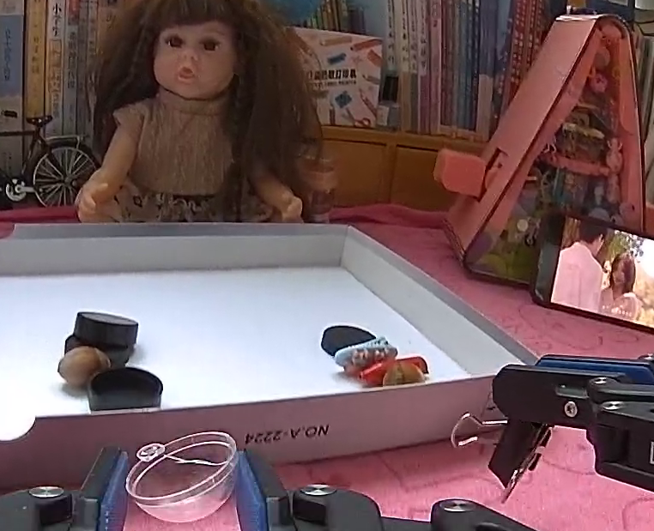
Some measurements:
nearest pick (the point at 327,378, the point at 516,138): The point at 327,378
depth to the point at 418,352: 39.5 cm
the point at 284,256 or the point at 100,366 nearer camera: The point at 100,366
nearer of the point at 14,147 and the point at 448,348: The point at 448,348
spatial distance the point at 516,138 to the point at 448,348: 24.8 cm
